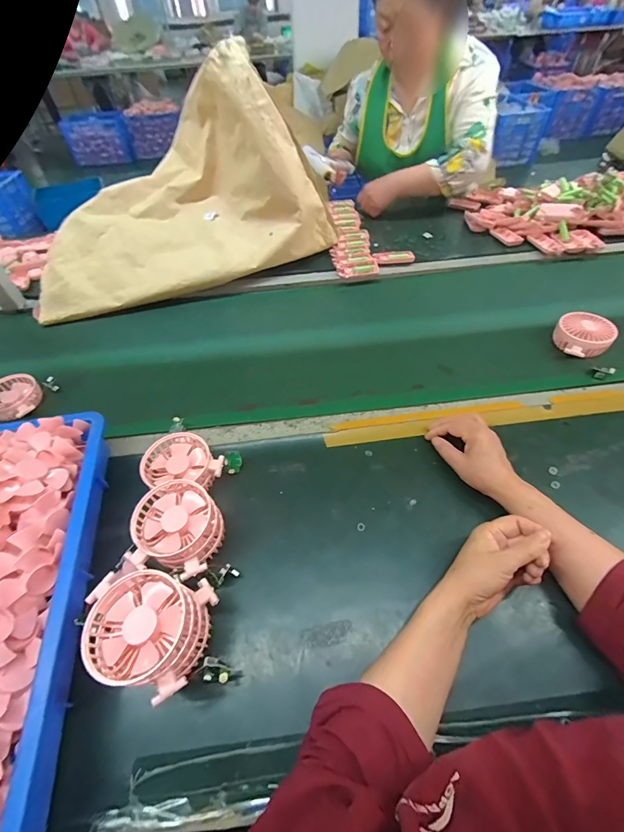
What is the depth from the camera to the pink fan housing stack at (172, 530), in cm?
43.5
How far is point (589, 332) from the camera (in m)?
0.618
